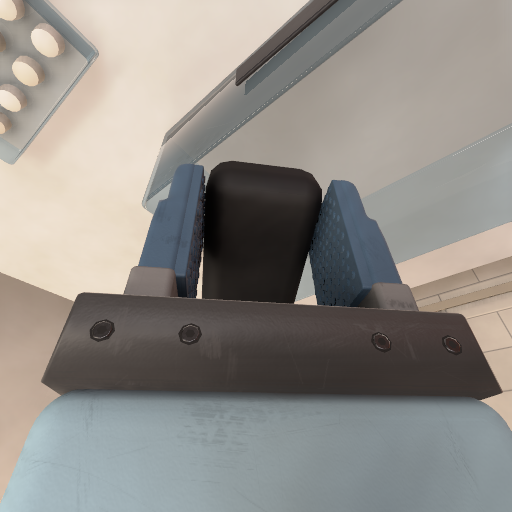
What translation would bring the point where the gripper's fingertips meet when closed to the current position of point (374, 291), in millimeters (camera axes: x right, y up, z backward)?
(32, -32, 45)

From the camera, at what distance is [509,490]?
0.052 meters

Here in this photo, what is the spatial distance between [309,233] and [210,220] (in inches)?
1.69

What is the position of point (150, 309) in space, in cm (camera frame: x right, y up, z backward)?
(-2.3, -1.2, -6.4)

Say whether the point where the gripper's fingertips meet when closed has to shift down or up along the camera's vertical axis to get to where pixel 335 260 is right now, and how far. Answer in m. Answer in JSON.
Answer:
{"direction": "down", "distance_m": 0.023}

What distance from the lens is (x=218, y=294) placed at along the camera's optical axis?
0.142 metres

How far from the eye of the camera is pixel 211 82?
1.451ft

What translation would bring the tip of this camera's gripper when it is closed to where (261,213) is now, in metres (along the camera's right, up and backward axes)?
(-0.001, -0.004, 0.011)

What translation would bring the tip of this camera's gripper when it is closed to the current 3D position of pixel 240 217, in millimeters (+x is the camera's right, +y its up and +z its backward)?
(-9, -6, 11)

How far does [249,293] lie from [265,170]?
0.192 feet

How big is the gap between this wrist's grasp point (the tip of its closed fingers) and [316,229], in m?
0.026

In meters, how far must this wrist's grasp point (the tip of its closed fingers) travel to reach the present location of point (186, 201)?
0.042

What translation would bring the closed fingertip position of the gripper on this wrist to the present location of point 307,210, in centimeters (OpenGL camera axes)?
(1.8, -0.3, 1.1)

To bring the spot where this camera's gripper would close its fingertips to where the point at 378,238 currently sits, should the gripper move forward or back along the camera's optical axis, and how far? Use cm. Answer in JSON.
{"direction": "back", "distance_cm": 3.1}

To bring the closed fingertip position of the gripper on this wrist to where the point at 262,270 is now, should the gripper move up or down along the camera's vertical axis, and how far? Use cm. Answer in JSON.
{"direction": "down", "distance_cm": 2.8}

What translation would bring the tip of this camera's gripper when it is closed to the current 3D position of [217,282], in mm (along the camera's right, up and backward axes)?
(-21, -34, -9)

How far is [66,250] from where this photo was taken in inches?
29.37

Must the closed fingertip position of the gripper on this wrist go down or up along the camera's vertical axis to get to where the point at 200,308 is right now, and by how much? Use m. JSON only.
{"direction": "down", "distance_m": 0.033}

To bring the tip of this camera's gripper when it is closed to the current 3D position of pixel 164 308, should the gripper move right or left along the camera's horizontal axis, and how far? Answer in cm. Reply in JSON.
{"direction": "left", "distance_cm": 2.3}
